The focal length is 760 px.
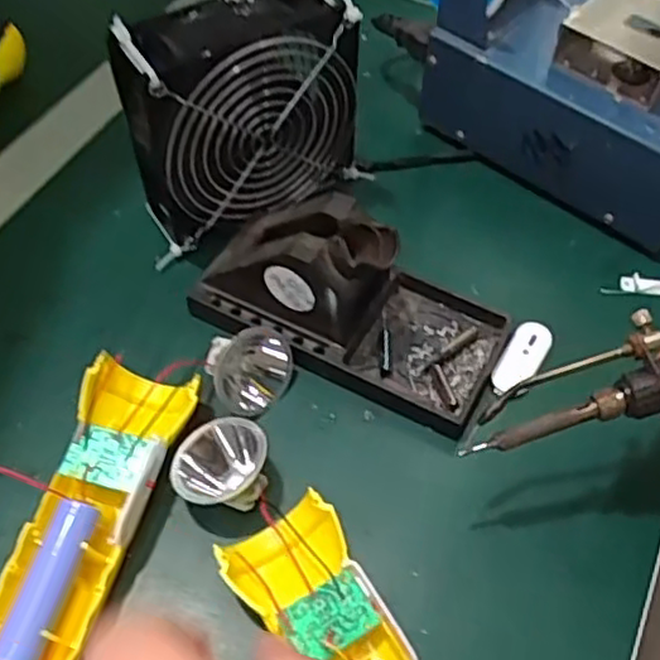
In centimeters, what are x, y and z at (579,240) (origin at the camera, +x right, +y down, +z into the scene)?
(15.3, -5.5, 45.7)

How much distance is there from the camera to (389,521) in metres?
0.353

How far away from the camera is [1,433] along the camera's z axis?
1.241ft

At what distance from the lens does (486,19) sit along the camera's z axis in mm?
439

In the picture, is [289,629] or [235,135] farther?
[235,135]

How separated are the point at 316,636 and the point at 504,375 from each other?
17.1cm

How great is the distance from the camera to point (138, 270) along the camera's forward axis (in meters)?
0.435

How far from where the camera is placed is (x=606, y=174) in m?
0.431

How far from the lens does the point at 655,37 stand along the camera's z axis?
16.20 inches

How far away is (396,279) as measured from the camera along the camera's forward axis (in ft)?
1.370

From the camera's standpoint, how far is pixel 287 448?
0.369 m

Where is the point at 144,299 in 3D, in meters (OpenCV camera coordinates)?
(-0.103, -0.017, 0.427)

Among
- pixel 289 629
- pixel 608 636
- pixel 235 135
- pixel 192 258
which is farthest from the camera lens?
pixel 192 258

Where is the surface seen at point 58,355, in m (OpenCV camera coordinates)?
(-0.143, 0.014, 0.408)

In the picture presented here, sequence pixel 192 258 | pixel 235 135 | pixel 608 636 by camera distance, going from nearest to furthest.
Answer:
pixel 608 636, pixel 235 135, pixel 192 258

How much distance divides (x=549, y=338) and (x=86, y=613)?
0.263 m

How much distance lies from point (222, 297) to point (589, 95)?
0.767 feet

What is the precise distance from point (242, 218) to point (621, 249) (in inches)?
8.94

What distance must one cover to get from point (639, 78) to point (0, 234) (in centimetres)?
37.8

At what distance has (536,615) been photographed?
0.339 m

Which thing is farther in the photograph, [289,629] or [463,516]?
[463,516]

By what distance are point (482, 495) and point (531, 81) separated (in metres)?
0.236
